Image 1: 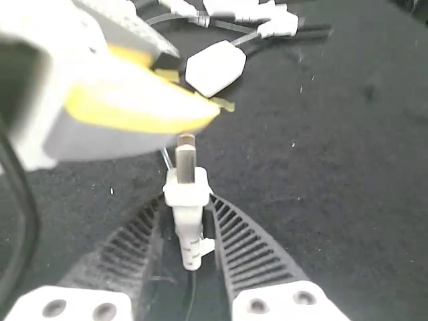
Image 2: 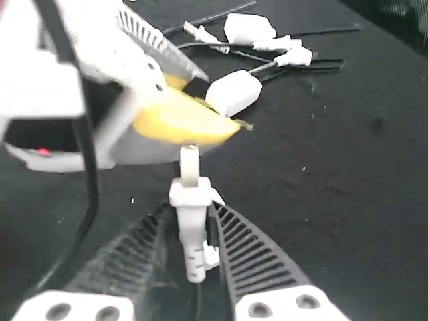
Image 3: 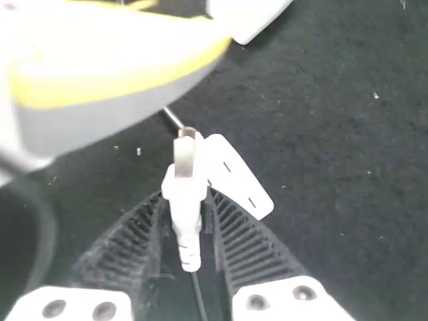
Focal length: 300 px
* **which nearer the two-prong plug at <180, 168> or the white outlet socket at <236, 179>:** The two-prong plug
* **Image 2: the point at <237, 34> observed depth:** 30.9 cm
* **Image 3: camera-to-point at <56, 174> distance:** 16.1 cm
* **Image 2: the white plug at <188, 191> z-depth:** 10.9 cm
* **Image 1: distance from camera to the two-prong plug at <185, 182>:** 10.7 cm
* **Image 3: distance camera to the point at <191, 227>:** 11.7 cm
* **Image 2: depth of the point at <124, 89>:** 7.4 cm
